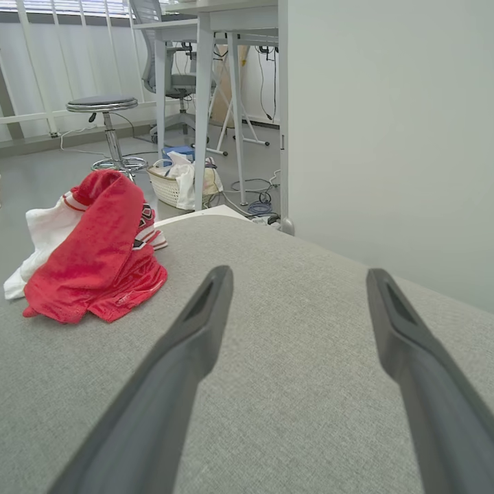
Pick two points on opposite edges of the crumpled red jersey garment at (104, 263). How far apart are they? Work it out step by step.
Real span ≈ 16.0 cm
Opposite edges: (77, 322), (140, 189)
Apparent span = √((140 − 77)² + (322 − 189)²) = 147 px
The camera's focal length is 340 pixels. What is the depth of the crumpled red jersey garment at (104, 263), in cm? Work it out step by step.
Distance = focal length × real span / apparent span = 340 × 16.0 / 147 = 37.0 cm
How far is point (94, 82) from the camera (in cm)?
276.2
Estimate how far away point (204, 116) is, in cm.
120.6
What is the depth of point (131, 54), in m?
2.90
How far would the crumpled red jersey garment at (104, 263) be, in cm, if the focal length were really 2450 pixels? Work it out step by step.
Distance = focal length × real span / apparent span = 2450 × 16.0 / 147 = 266.7 cm
